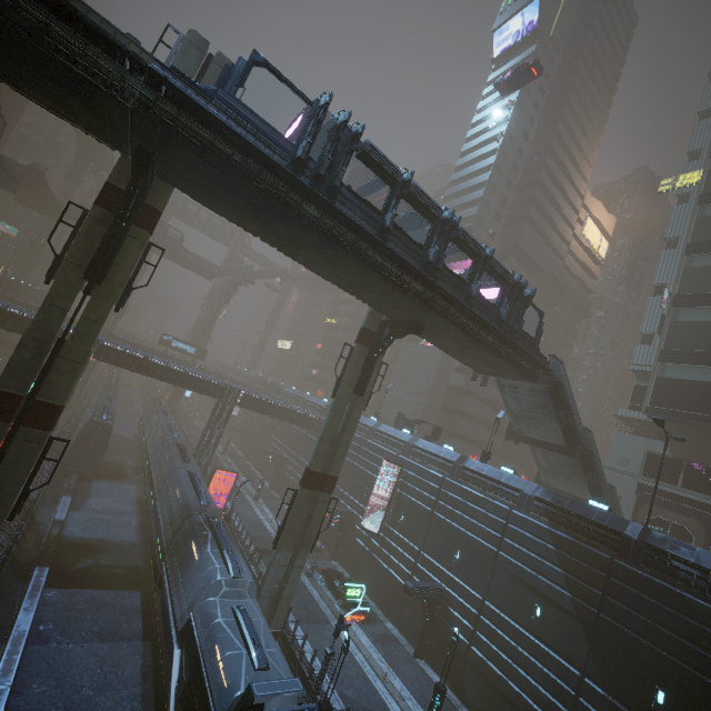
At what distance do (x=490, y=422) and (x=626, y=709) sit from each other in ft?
124

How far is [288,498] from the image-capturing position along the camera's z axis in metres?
46.6

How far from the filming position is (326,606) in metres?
26.7

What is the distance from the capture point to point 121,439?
50.0 meters

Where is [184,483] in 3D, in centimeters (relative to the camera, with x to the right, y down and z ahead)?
(-1393, 1048, 2905)

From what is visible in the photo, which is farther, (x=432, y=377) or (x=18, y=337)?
(x=18, y=337)

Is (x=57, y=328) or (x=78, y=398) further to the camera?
(x=78, y=398)

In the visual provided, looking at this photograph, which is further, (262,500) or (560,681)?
(262,500)

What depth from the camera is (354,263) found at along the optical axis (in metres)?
15.6

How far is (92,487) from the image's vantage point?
33312 millimetres

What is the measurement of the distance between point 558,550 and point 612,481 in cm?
2108

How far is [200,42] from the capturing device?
1587cm

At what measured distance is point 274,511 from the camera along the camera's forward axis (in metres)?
41.9

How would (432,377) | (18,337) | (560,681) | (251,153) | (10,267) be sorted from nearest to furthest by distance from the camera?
(251,153)
(560,681)
(432,377)
(18,337)
(10,267)

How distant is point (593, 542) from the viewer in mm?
20250

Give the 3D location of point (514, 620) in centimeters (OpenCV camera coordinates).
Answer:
(975, 1621, 2175)

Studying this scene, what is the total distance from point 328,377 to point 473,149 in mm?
47872

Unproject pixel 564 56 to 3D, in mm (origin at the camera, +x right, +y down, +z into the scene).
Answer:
(34994, -50031, 59406)

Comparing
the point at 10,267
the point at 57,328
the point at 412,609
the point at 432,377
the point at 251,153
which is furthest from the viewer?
the point at 10,267

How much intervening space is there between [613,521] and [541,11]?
75318 millimetres

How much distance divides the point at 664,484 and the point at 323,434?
3397cm

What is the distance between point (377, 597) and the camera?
29.9 m

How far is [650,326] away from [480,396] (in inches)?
811
